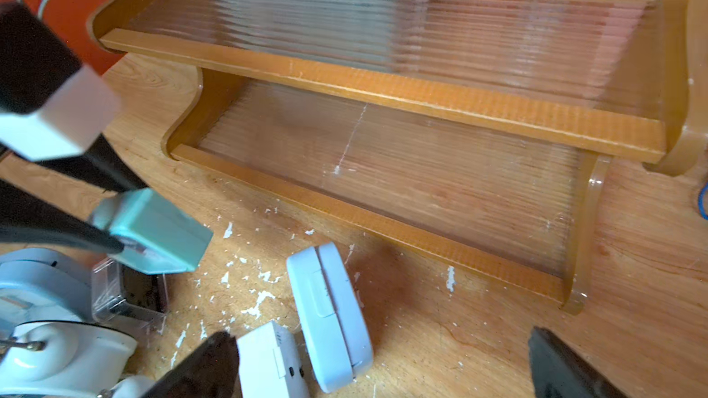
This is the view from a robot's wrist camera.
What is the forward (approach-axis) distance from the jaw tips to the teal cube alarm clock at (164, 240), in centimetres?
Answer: About 10.5 centimetres, forward only.
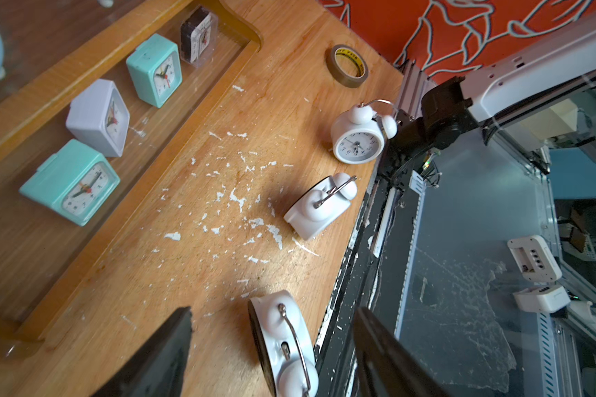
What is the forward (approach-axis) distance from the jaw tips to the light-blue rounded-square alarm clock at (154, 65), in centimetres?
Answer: About 23.9 centimetres, forward only.
